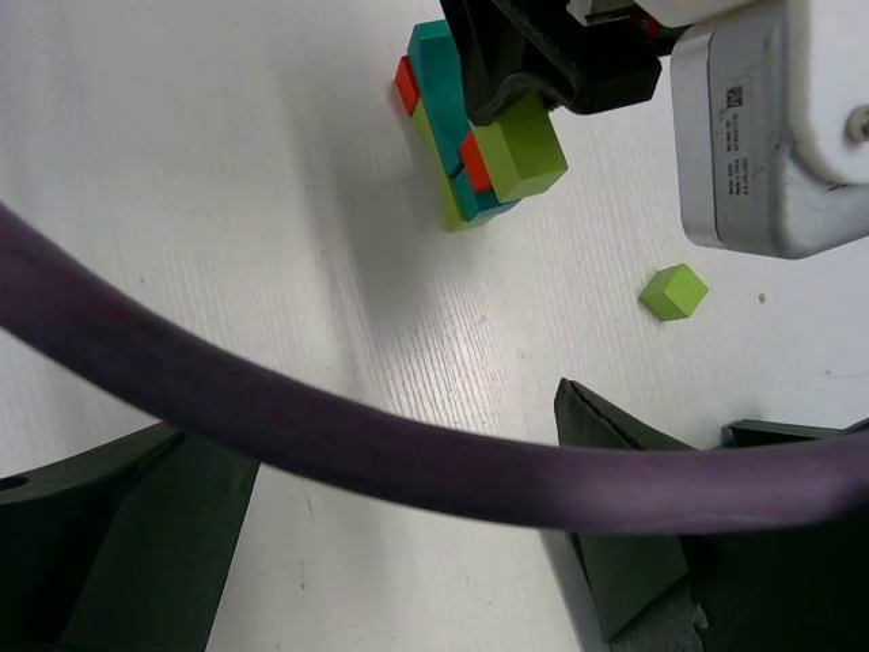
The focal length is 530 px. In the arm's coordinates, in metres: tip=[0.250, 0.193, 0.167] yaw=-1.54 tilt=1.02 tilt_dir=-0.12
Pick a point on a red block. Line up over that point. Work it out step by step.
Red block: pixel (405, 82)
Spot straight below the gripper: (360, 393)
Gap right in the picture: about 0.019 m
Gap up in the picture: about 0.177 m
Picture right, in the arm's axes = (cos(yaw), sin(yaw)) = (cos(-1.54), sin(-1.54)) = (0.031, -1.000)
Picture up, in the arm's axes = (-sin(yaw), cos(yaw)) = (1.000, 0.031)
Move = gap right * picture right + gap up * picture up = 0.019 * (0.031, -1.000) + 0.177 * (1.000, 0.031) = (0.178, -0.014) m
Target = tip + move = (0.250, 0.193) + (0.178, -0.014) = (0.428, 0.179) m
Length of the move = sqrt(0.178^2 + (-0.014)^2) = 0.179 m
Lined up already (within 0.02 m)? 0.179 >= 0.02, so no
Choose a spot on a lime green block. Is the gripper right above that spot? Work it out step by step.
Lime green block: pixel (520, 148)
Spot straight below the gripper: (360, 393)
Gap right in the picture: about 0.055 m
Gap up in the picture: about 0.102 m
Picture right, in the arm's axes = (cos(yaw), sin(yaw)) = (cos(-1.54), sin(-1.54)) = (0.031, -1.000)
Picture up, in the arm's axes = (-sin(yaw), cos(yaw)) = (1.000, 0.031)
Move = gap right * picture right + gap up * picture up = 0.055 * (0.031, -1.000) + 0.102 * (1.000, 0.031) = (0.104, -0.052) m
Target = tip + move = (0.250, 0.193) + (0.104, -0.052) = (0.354, 0.141) m
Length of the move = sqrt(0.104^2 + (-0.052)^2) = 0.116 m
Lined up (within 0.02 m)? 0.116 >= 0.02, so no
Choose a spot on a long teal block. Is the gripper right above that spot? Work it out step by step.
Long teal block: pixel (478, 204)
Spot straight below the gripper: (360, 393)
Gap right in the picture: about 0.054 m
Gap up in the picture: about 0.096 m
Picture right, in the arm's axes = (cos(yaw), sin(yaw)) = (cos(-1.54), sin(-1.54)) = (0.031, -1.000)
Picture up, in the arm's axes = (-sin(yaw), cos(yaw)) = (1.000, 0.031)
Move = gap right * picture right + gap up * picture up = 0.054 * (0.031, -1.000) + 0.096 * (1.000, 0.031) = (0.098, -0.051) m
Target = tip + move = (0.250, 0.193) + (0.098, -0.051) = (0.348, 0.142) m
Length of the move = sqrt(0.098^2 + (-0.051)^2) = 0.110 m
Lined up (within 0.02 m)? 0.110 >= 0.02, so no
